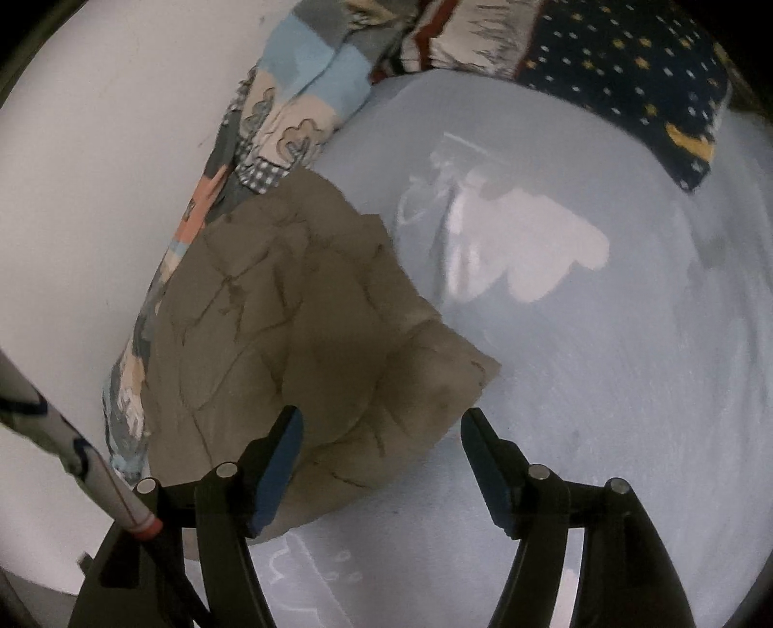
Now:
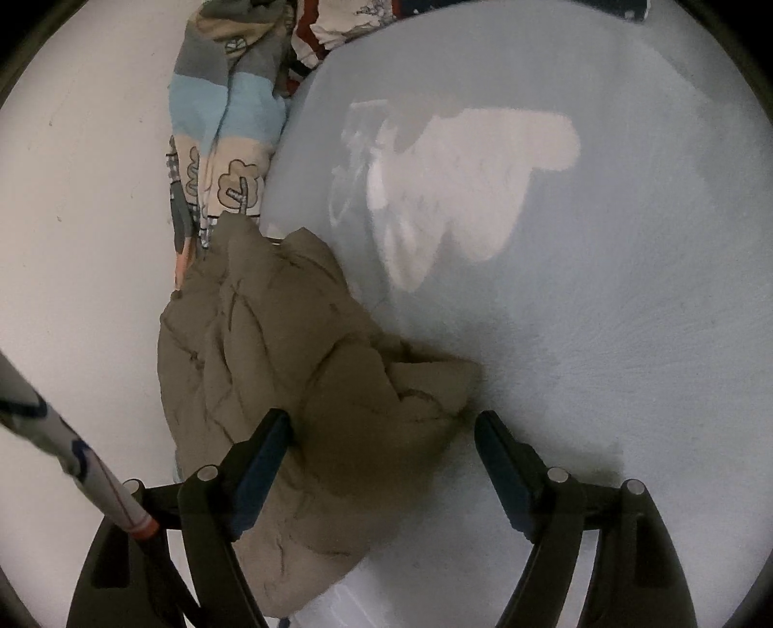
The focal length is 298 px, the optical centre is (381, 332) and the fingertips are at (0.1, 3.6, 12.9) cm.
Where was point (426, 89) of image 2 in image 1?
[519, 161]
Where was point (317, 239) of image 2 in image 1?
[384, 228]
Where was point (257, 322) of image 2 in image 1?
[359, 275]
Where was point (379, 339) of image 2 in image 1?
[434, 322]
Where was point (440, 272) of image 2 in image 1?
[490, 296]
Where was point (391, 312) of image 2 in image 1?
[438, 307]
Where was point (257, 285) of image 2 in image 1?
[352, 246]
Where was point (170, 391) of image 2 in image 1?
[177, 305]
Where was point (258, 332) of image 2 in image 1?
[360, 283]
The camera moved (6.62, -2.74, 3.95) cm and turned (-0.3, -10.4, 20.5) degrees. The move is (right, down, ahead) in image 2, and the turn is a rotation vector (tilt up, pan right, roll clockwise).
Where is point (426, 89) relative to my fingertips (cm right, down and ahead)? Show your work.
Match in image 1: (519, 161)
Lens distortion: too large to triangulate
Estimated depth ≈ 15.1 cm
Right of the camera ≈ 3.1 cm
Down from the camera ≈ -16.6 cm
Offset = (right, down, depth) - fingertips = (3.1, -16.6, 15.1) - (0.1, 3.6, 12.9) = (3.0, -20.2, 2.2) cm
Would closing now pinch that exact spot? no
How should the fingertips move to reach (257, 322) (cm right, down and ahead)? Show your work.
Match in image 1: (359, 275)
Lens distortion: small
With the camera's turn undone = (359, 275) rotated by (0.3, 10.4, -20.5) degrees = (393, 275)
Disparity in x = 393 - 257 = 136 px
Pixels from centre = 393 - 381 = 12 px
Depth = (focal length * move right - pixels from centre * move ahead) / disparity = (298 * 6.62 - 12 * 3.95) / 136 = (1972.76 - 47.4) / 136 = 1925.36 / 136 = 14.2 cm
Right of the camera ≈ -6.3 cm
Down from the camera ≈ -0.5 cm
Offset = (right, down, depth) - fingertips = (-6.3, -0.5, 14.2) - (0.1, 3.6, 12.9) = (-6.4, -4.1, 1.3) cm
Would closing now pinch that exact spot? no
